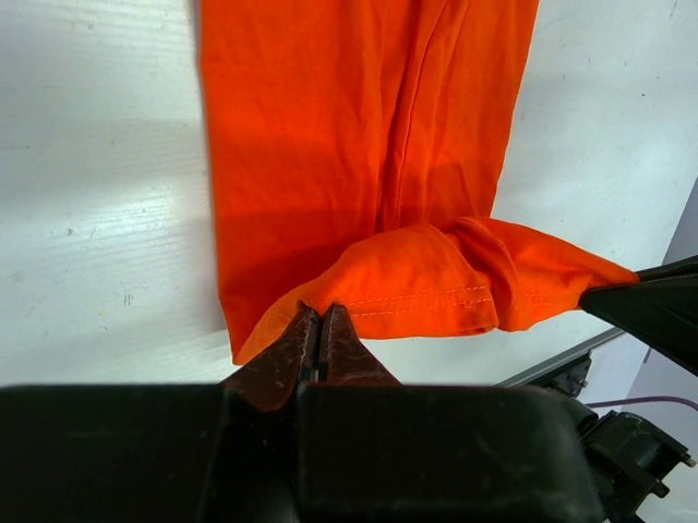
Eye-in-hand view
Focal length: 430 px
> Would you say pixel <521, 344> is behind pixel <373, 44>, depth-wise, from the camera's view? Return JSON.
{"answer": true}
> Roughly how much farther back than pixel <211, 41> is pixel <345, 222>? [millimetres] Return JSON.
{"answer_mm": 74}
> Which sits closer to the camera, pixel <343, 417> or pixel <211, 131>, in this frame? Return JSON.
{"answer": "pixel <343, 417>"}
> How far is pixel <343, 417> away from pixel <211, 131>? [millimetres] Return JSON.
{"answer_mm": 201}
